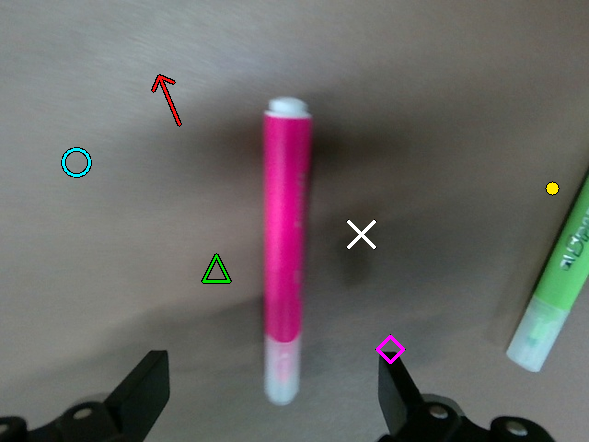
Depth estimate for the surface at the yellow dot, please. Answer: around 160 millimetres
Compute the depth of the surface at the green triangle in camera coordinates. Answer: around 158 millimetres
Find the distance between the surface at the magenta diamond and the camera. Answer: around 186 millimetres
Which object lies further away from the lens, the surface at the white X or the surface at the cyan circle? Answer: the surface at the white X
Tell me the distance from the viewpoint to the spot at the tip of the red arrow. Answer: around 127 millimetres
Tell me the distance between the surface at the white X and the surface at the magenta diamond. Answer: around 69 millimetres
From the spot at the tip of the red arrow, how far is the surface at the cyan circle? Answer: around 47 millimetres
